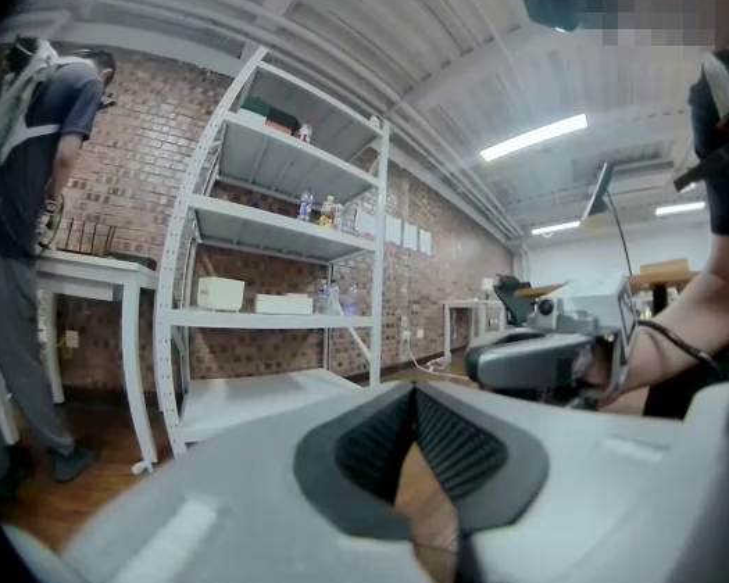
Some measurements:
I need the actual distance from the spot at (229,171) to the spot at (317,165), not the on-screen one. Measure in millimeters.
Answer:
591 millimetres.
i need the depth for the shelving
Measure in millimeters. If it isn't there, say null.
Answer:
835 millimetres.
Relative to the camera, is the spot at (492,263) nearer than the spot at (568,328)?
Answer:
No.
